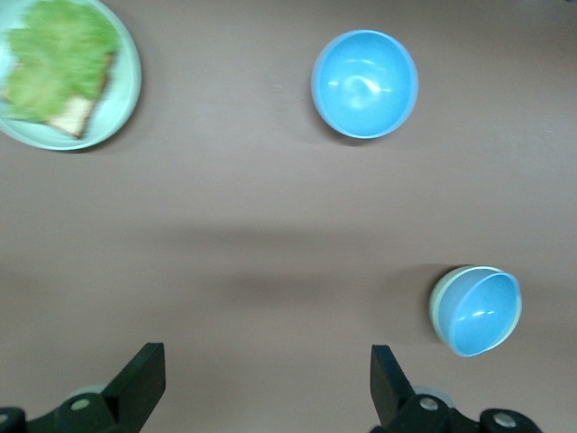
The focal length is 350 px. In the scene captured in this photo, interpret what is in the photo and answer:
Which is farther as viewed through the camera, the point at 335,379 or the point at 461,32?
the point at 335,379

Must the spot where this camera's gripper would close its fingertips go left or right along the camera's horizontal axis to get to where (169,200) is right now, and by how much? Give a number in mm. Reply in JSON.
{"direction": "left", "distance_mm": 162}

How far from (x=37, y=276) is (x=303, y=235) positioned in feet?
1.244

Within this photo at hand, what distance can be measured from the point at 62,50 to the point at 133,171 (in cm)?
16.5

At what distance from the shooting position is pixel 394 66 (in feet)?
1.546

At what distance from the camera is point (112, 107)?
0.458 metres

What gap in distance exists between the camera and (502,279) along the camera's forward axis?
0.509m

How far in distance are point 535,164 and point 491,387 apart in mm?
381

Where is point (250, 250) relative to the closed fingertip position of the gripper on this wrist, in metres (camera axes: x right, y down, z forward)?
(-0.050, -0.018, 0.350)

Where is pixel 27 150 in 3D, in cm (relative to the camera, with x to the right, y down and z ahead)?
(-35.2, -9.4, 46.2)

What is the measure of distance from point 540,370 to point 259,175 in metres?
0.586

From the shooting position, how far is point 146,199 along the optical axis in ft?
1.598

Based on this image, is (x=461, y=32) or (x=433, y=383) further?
(x=433, y=383)

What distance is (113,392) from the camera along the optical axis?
0.114 meters

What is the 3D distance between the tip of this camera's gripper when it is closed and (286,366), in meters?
0.419

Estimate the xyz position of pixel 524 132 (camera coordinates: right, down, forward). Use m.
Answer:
(0.355, -0.135, 0.528)

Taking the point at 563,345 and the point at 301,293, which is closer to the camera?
the point at 301,293

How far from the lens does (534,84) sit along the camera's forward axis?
0.517 m

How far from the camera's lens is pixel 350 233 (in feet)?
1.725

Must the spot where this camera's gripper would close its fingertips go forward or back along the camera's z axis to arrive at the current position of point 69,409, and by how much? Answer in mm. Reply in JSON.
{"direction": "back", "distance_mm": 63}

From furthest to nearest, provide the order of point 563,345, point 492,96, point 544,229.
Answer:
1. point 563,345
2. point 544,229
3. point 492,96

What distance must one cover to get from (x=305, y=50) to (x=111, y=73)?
0.257 metres

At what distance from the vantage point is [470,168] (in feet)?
1.733

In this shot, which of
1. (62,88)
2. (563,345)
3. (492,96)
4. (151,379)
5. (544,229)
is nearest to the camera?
(151,379)

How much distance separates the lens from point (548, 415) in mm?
615

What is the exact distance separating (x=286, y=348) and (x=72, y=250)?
0.342 m

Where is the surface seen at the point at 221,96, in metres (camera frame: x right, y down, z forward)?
(-0.096, -0.169, 0.477)
